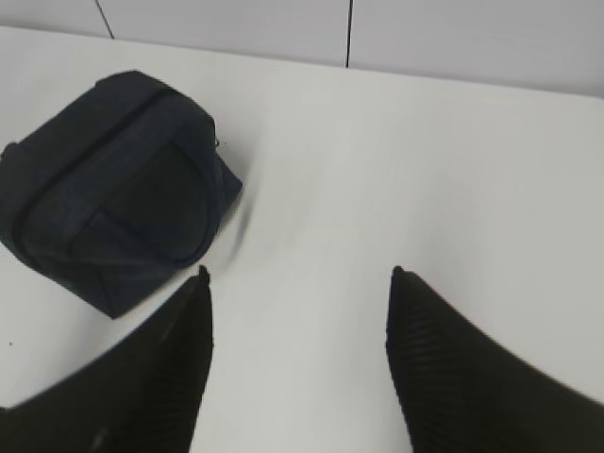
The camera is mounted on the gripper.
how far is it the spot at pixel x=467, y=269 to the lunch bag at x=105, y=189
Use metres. 0.407m.
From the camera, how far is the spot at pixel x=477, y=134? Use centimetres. 66.0cm.
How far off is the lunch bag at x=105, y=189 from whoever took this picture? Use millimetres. 411mm.
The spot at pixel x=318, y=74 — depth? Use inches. 29.0in.
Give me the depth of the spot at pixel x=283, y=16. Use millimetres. 670mm.
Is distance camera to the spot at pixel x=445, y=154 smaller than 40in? Yep.
